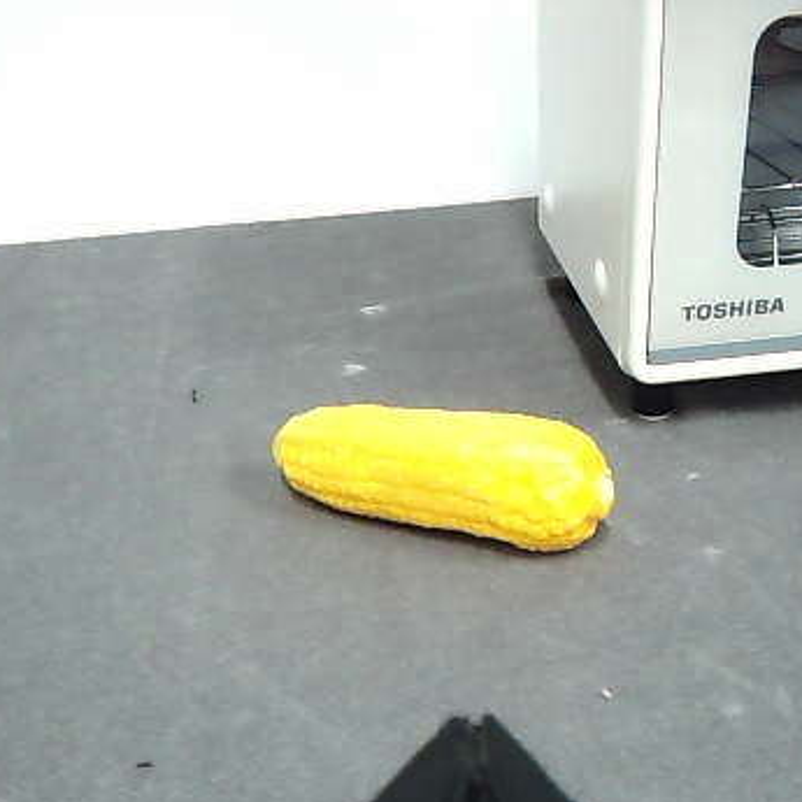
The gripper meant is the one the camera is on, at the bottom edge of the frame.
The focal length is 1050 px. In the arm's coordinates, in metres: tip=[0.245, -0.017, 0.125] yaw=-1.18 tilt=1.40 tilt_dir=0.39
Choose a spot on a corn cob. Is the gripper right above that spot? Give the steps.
Corn cob: at (442, 475)
Where the gripper would land: below the image
Gap right in the image ≈ -0.013 m
Gap up in the image ≈ 0.233 m
Image right, in the arm's axes = (cos(yaw), sin(yaw)) = (cos(-1.18), sin(-1.18)) = (0.381, -0.925)
Image up, in the arm's axes = (-sin(yaw), cos(yaw)) = (0.925, 0.381)
Move = gap right × image right + gap up × image up = -0.013 × (0.381, -0.925) + 0.233 × (0.925, 0.381) = (0.211, 0.101) m
New position = tip + move = (0.245, -0.017) + (0.211, 0.101) = (0.456, 0.084) m
Distance to move = √(0.211² + 0.101²) = 0.234 m
Lined up (within 0.02 m)? 0.234 ≥ 0.02, so no
